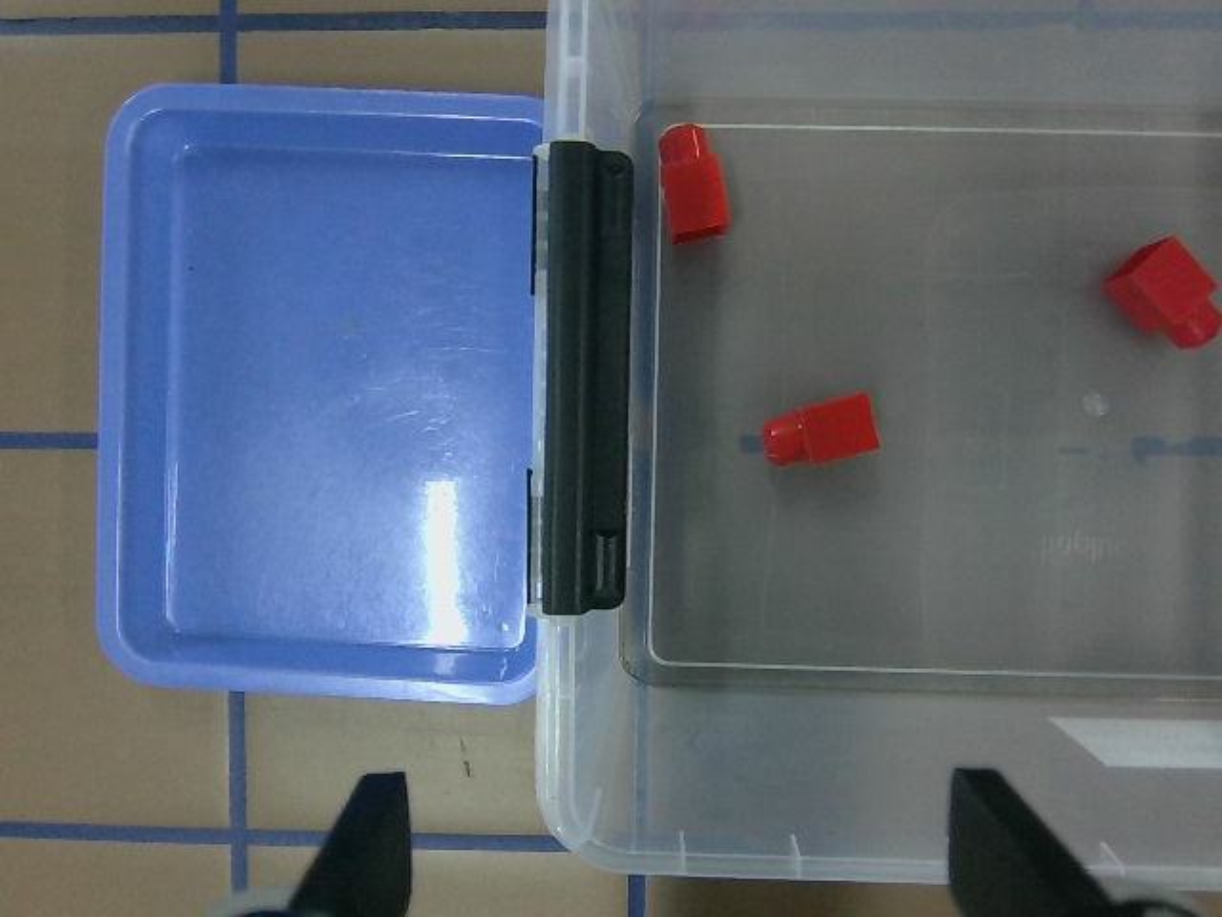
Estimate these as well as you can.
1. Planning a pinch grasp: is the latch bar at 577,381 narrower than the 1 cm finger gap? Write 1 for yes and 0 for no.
0
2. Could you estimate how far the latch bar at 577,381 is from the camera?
33.7 cm.
